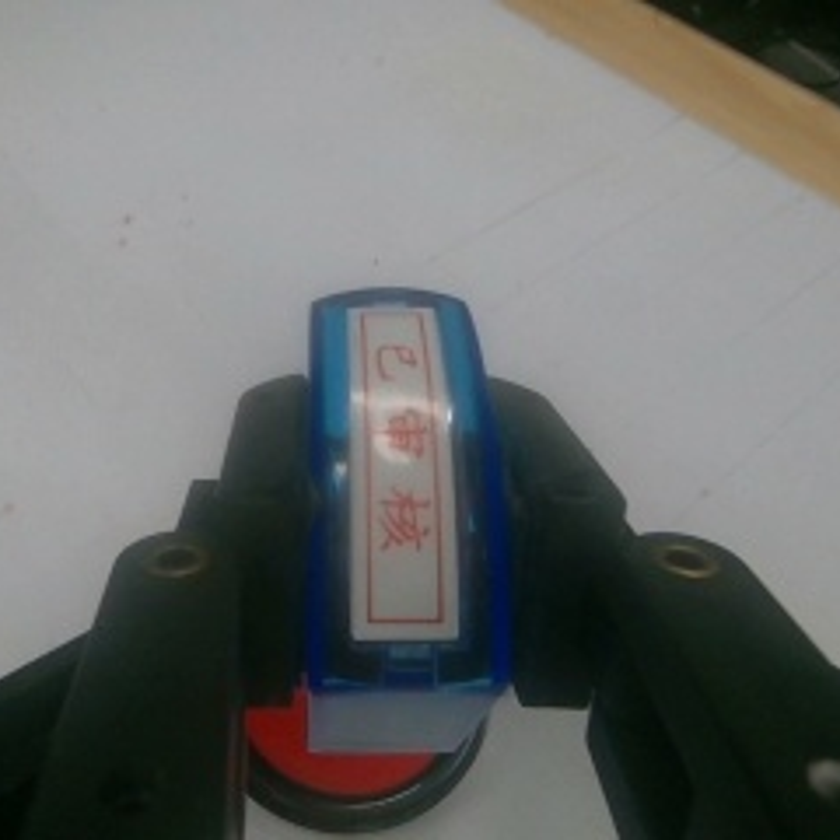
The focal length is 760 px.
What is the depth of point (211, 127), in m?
0.315
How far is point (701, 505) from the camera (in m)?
0.223
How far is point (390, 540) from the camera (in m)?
0.086
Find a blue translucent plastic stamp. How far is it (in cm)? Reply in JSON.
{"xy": [411, 551], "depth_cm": 8.5}
